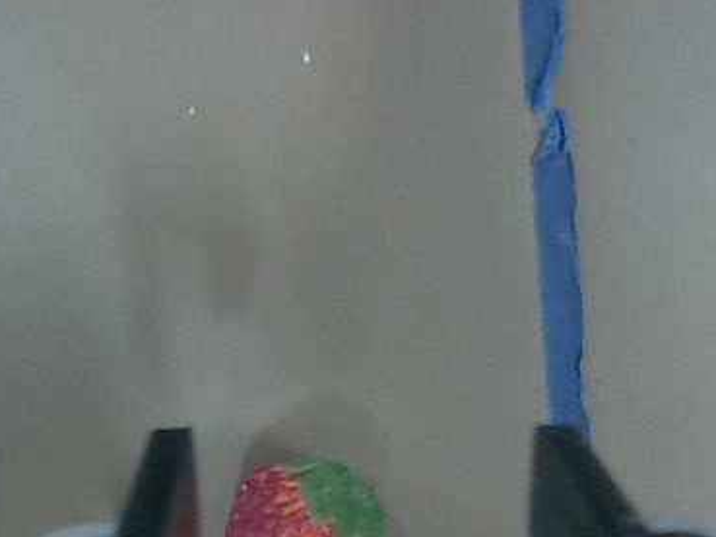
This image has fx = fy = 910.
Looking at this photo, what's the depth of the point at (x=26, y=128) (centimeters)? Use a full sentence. The estimated depth of the point at (x=26, y=128) from the camera is 17.3 centimeters.
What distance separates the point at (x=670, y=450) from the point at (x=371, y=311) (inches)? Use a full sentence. The segment joining the point at (x=670, y=450) and the point at (x=371, y=311) has a length of 3.4 inches.
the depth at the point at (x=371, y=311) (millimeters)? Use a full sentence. Measured from the camera, the point at (x=371, y=311) is 199 millimeters away.
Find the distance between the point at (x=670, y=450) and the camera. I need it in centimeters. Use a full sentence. The distance between the lens and the point at (x=670, y=450) is 22.6 centimeters.
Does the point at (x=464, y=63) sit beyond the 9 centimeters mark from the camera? Yes
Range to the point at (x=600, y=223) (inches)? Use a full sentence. The distance from the camera to the point at (x=600, y=223) is 8.1 inches.
